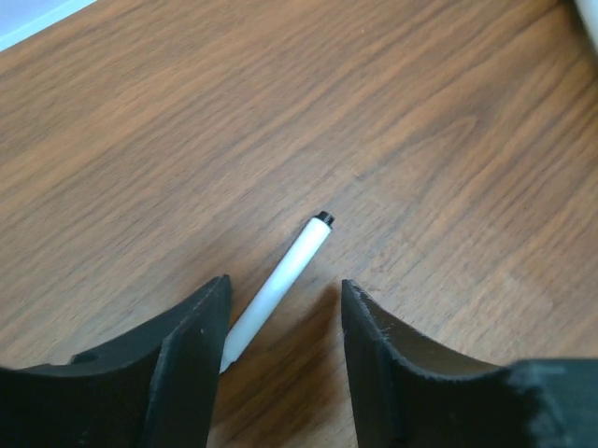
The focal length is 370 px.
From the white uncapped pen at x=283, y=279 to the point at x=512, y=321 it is 4.3 in.
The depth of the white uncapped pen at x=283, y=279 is 5.9 in.
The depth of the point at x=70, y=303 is 5.5 in.
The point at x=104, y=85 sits 6.1 in from the camera.
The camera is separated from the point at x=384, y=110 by 6.8 in.
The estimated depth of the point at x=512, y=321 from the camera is 6.6 in.
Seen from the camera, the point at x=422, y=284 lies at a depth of 6.4 in.
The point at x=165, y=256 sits 5.9 in from the camera.
